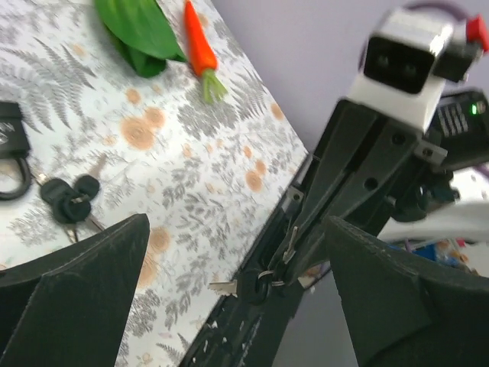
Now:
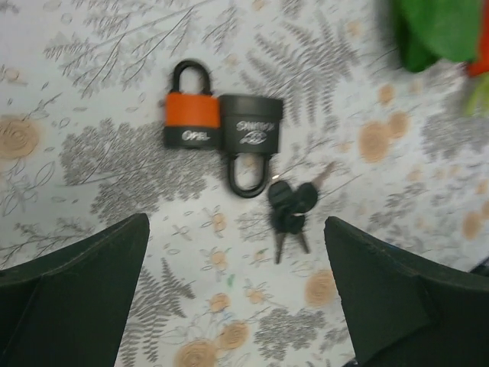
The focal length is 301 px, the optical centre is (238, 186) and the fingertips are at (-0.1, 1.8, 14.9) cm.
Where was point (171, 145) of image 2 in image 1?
out of view
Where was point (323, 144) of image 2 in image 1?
[85, 141]
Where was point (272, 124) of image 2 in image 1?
[7, 124]
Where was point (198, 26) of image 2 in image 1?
out of view
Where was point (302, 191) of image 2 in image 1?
[79, 184]
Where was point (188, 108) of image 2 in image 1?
out of view
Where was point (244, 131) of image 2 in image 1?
out of view
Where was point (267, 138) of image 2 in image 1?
[9, 139]
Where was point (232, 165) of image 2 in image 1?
out of view
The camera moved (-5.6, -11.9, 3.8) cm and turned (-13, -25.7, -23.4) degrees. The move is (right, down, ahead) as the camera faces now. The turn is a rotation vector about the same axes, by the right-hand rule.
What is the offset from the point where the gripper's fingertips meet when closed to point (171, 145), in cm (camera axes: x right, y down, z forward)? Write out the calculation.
Match in image 1: out of view, so can't triangulate
Depth by eye ≈ 23.0 cm
Right of the camera = (x - centre x) × depth / focal length = (171 - 238) × 23.0 / 301 = -5.1 cm
Down from the camera = (y - centre y) × depth / focal length = (145 - 186) × 23.0 / 301 = -3.1 cm
Offset = (right, down, depth) - fingertips = (-5.1, -3.1, 23.0) - (-0.1, 1.8, 14.9) = (-5.0, -4.9, 8.1) cm
Would the fingertips close on that exact spot? no
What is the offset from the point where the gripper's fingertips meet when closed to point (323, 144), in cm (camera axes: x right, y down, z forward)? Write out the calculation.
Match in image 1: (85, 141)
Lens distortion: small
Corrected for the turn = (85, 141) rotated by (13, 25.7, 23.4) degrees = (266, 46)
Shift in y = 46 - 144 = -98 px
Pixels from centre = 46 - 186 = -140 px
Depth = (focal length × move down - pixels from centre × move ahead) / shift = (301 × (-11.9) - (-140) × 3.8) / (-98) = (-3581.9 - (-532)) / (-98) = -3049.9 / (-98) = 31.1 cm
Right of the camera = (x - centre x) × depth / focal length = (323 - 238) × 31.1 / 301 = 8.8 cm
Down from the camera = (y - centre y) × depth / focal length = (144 - 186) × 31.1 / 301 = -4.3 cm
Offset = (right, down, depth) - fingertips = (8.8, -4.3, 31.1) - (-0.1, 1.8, 14.9) = (8.9, -6.1, 16.2) cm
Would the fingertips close on that exact spot? no
